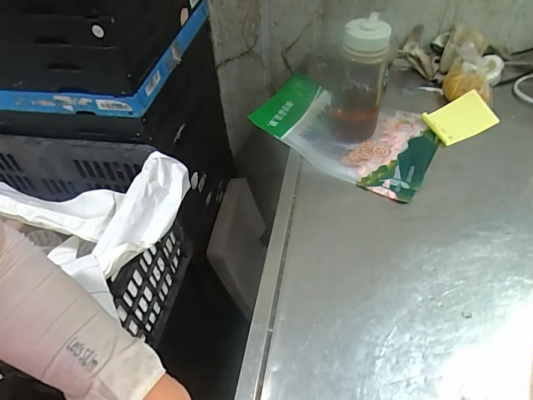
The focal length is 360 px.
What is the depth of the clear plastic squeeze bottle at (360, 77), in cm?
60.4
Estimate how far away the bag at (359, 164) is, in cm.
64.7
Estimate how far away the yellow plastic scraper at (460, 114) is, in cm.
65.9
